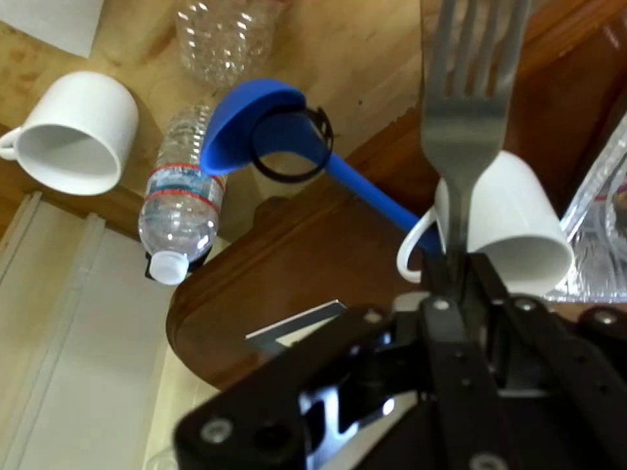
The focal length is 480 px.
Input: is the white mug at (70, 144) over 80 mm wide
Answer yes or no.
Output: Yes.
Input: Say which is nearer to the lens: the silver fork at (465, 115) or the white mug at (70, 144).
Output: Weighing the silver fork at (465, 115) against the white mug at (70, 144) for camera distance, the nearer is the silver fork.
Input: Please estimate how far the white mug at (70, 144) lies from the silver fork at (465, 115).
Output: The distance from the white mug at (70, 144) to the silver fork at (465, 115) is 17.0 in.
